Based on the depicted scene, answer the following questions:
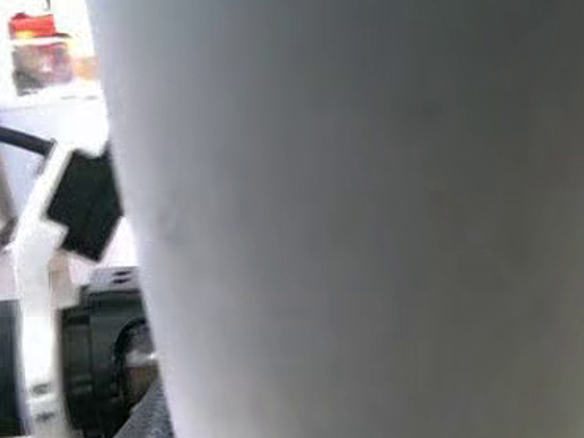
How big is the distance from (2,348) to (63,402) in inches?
1.19

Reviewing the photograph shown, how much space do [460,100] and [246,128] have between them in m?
0.015

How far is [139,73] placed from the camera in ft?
0.161

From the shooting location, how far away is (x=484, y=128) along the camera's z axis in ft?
0.133

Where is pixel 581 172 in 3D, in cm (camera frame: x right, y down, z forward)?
(1.9, -0.3, 4.1)

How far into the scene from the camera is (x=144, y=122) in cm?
5.1

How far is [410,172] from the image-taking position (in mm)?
43

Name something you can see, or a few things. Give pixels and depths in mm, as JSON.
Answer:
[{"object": "leg", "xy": [452, 249], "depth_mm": 44}]

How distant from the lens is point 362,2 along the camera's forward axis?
40 millimetres

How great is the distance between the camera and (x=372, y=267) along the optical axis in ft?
0.150

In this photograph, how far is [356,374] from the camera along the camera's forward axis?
0.163 ft

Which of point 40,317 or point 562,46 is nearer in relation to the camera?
point 562,46

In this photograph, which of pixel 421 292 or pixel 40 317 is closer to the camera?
pixel 421 292

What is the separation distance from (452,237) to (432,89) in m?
0.010

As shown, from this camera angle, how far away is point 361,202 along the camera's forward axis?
4.4 centimetres

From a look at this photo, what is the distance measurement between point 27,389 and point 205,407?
0.583ft

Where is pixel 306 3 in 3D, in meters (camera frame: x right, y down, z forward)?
(0.001, -0.013, 0.041)
